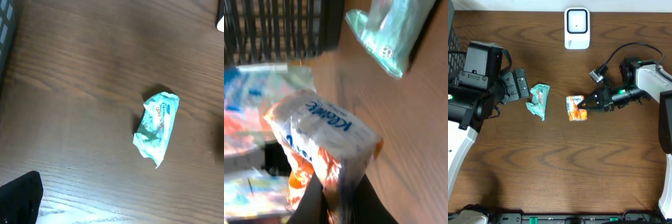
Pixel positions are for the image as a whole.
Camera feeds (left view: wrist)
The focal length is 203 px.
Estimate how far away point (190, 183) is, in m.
0.357
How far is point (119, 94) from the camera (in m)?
0.353
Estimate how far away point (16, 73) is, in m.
0.328
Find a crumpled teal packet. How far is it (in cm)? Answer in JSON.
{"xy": [155, 124], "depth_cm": 32.7}
